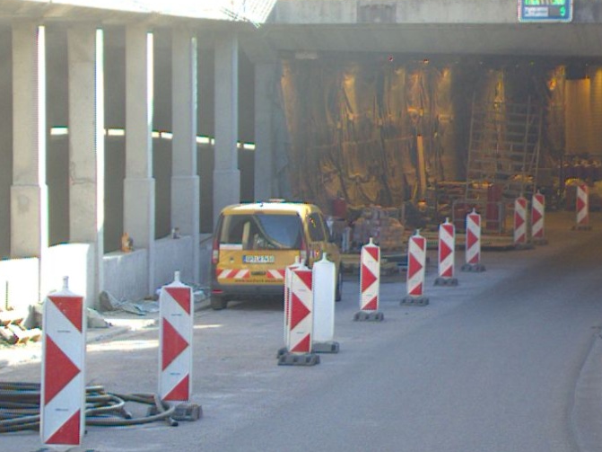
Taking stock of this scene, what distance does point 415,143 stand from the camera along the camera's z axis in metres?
78.3

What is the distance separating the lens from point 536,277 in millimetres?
60783

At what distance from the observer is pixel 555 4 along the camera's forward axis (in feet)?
202

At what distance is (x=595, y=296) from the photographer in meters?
55.8

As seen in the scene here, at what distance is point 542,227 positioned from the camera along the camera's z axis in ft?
234

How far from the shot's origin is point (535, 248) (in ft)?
229

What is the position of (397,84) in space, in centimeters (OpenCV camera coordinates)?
(240, -345, 7617)

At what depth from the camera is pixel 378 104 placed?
73.3 meters

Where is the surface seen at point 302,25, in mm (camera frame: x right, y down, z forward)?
(28, -4073, 63179)

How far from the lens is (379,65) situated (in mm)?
72915

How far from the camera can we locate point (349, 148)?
231 feet
